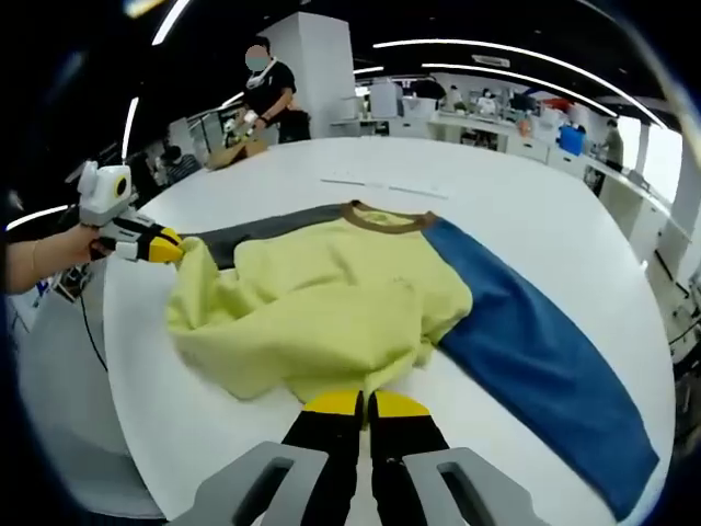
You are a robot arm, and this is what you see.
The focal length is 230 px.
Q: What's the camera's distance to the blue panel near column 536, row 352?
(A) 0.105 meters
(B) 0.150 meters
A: (B)
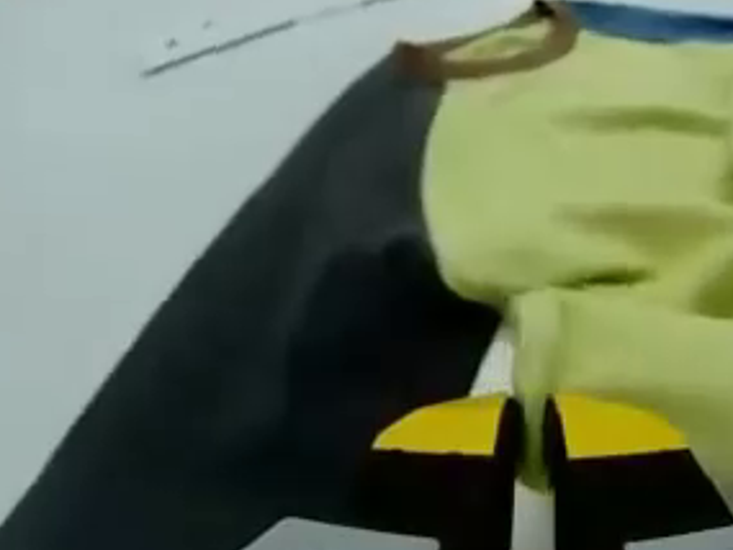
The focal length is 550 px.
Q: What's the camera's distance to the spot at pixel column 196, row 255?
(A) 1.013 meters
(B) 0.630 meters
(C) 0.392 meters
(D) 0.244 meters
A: (D)
